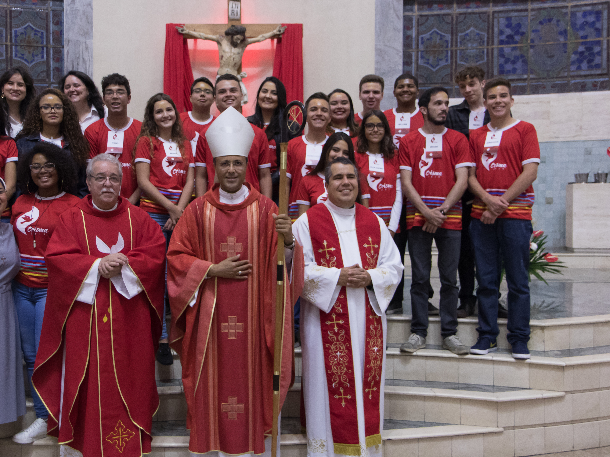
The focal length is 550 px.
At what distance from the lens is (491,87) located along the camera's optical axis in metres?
3.64

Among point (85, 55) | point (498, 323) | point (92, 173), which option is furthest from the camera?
point (85, 55)

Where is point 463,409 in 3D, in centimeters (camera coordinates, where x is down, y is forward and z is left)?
(109, 341, -95)

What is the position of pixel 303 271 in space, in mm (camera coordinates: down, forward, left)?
(226, 2872, 11)

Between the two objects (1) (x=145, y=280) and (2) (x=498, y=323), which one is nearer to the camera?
(1) (x=145, y=280)

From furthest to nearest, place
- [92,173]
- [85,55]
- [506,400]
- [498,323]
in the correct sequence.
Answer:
[85,55] → [498,323] → [506,400] → [92,173]

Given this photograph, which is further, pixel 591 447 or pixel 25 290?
pixel 591 447

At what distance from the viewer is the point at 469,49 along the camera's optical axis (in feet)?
31.6

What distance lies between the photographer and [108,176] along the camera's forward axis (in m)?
2.71

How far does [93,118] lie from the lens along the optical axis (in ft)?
13.1

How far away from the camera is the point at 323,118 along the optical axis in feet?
12.0

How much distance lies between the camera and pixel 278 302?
2723 millimetres

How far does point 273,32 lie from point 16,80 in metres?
6.09

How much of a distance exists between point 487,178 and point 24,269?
2890 mm

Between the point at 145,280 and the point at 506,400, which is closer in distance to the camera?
the point at 145,280

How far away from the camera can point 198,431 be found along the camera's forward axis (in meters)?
2.73

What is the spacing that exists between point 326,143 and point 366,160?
1.33 feet

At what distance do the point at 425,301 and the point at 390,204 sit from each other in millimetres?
696

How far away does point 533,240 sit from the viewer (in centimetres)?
539

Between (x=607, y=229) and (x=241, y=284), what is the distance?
23.5 ft

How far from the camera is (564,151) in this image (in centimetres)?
923

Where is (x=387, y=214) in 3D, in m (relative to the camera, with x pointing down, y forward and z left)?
(-0.09, 3.79, -0.56)

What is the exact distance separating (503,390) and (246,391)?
1748mm
